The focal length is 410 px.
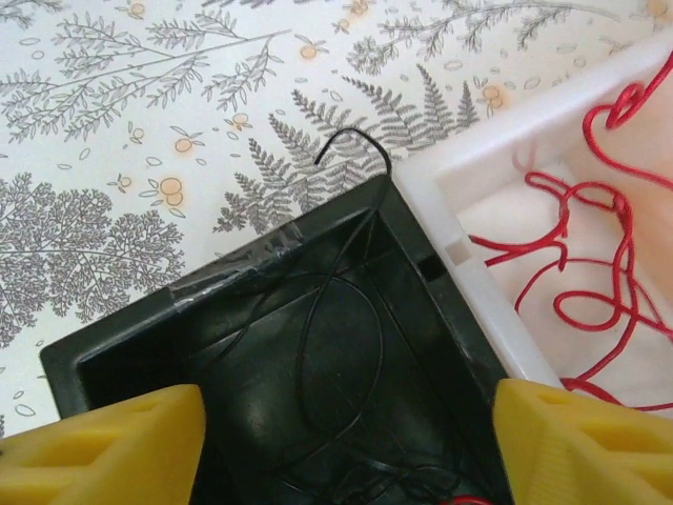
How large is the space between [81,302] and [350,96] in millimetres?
177

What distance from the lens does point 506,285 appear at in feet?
0.659

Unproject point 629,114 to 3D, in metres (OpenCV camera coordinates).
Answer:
(0.109, -0.052, 0.153)

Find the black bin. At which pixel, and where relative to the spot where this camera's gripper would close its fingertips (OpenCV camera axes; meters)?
(126, 346), offset (-0.067, -0.006, 0.031)

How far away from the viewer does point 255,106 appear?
226 millimetres

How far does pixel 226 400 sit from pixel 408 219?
0.404 ft

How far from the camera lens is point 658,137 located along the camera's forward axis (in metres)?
0.159

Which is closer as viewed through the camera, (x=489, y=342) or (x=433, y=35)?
(x=489, y=342)

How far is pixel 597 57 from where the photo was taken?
233mm

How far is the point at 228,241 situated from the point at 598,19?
24.9 centimetres

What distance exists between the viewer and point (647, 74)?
5.70 inches

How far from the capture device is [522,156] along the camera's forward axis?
16.5 cm

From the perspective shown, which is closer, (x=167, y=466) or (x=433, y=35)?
(x=167, y=466)

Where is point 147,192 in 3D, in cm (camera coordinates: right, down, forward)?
(-10.1, -3.2, 21.5)

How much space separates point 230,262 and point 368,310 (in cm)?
9.0

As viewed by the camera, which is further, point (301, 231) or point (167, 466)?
point (301, 231)

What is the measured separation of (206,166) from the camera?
0.218 m

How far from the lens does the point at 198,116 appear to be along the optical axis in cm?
22.5
